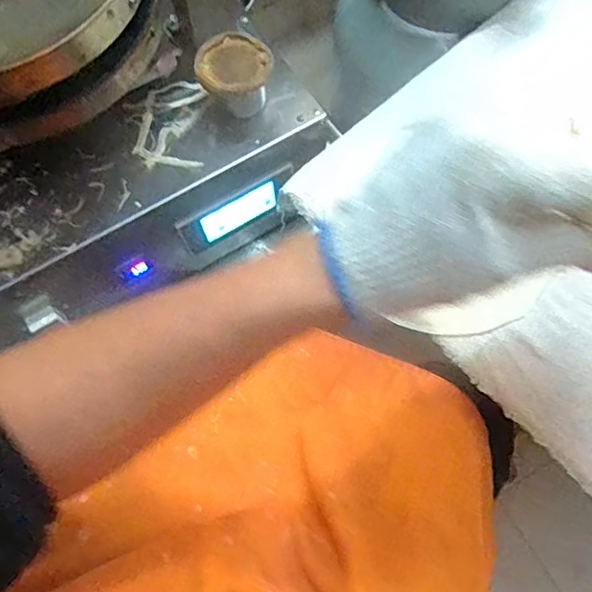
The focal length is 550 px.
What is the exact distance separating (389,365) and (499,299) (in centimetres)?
13.9

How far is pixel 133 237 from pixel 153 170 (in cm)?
8.5

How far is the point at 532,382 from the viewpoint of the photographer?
55.5 cm

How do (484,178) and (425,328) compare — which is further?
(425,328)

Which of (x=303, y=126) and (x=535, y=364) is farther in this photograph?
(x=303, y=126)

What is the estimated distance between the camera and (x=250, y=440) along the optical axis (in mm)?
546

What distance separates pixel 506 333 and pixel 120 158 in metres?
0.490

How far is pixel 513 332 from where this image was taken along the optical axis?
573 millimetres

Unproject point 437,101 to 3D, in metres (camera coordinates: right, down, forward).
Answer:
(0.184, -0.253, 0.710)

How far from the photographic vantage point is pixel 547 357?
1.843 ft

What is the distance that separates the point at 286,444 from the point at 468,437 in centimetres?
18.4

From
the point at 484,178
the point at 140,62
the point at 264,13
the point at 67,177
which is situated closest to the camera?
the point at 484,178

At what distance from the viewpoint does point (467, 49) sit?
2.307 ft

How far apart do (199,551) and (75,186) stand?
0.450m

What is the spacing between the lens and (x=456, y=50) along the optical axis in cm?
70.4

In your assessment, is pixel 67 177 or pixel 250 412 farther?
pixel 67 177

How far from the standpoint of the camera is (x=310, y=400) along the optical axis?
582mm

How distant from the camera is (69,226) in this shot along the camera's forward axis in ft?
2.087

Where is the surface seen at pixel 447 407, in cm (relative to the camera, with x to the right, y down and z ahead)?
(15.7, 11.5, 56.3)

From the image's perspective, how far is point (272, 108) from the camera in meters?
0.679

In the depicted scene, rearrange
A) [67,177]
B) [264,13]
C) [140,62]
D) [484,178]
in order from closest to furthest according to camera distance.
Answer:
[484,178]
[140,62]
[67,177]
[264,13]

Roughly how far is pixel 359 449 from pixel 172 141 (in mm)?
426

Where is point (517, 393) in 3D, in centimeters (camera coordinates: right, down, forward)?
(22.4, 9.9, 55.3)
